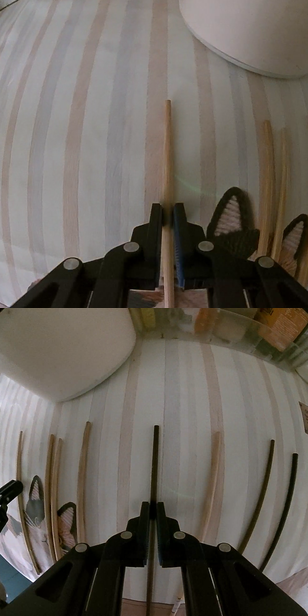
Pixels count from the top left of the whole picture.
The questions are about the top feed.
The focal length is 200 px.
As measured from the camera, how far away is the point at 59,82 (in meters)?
0.161

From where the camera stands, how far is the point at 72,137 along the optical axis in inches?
5.95

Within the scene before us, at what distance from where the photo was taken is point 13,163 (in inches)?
5.98

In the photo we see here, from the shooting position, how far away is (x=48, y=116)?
156 millimetres

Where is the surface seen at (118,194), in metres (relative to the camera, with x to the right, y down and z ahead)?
(-0.027, 0.030, 0.141)

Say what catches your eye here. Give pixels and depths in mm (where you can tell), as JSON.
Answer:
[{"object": "light wooden chopstick", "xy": [168, 149], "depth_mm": 136}, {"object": "big white round container", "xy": [259, 5]}, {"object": "cat-patterned mat", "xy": [230, 221], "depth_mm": 126}, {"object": "striped wooden board", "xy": [68, 131], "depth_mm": 152}]

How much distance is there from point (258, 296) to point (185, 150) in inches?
4.31

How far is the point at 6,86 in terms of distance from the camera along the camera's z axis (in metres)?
0.169

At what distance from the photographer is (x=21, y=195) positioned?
146 mm

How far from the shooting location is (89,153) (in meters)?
0.148

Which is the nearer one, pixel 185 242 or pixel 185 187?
pixel 185 242

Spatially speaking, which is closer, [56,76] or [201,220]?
[201,220]

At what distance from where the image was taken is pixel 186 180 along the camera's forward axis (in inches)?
5.41

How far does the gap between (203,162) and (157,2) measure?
0.601ft

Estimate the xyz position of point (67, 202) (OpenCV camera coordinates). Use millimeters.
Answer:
(-70, 39, 143)

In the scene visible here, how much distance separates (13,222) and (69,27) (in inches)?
8.58

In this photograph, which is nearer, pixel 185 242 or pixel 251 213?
pixel 185 242

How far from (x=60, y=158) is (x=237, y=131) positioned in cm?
14.6
